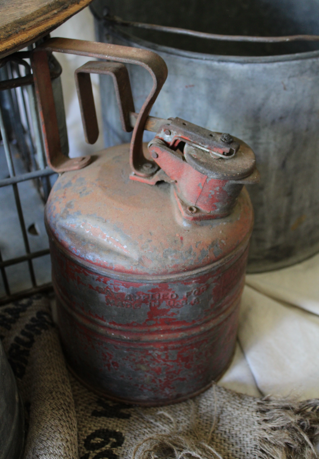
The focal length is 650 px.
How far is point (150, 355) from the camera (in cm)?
56.3
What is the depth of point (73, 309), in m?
0.573
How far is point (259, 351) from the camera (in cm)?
68.3
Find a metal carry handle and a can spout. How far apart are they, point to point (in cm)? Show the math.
Metal carry handle: pixel (87, 96), depth ≈ 55.4 cm
Can spout: pixel (201, 168), depth ≈ 49.5 cm
Gap across the image ≈ 11.6 cm
Depth gap = 55.4 - 49.5 = 5.9 cm
Distance = √(gap across the image² + depth gap²) = √(11.6² + 5.9²) = 13.0 cm
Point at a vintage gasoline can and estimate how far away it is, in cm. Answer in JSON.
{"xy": [145, 239], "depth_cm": 51.4}
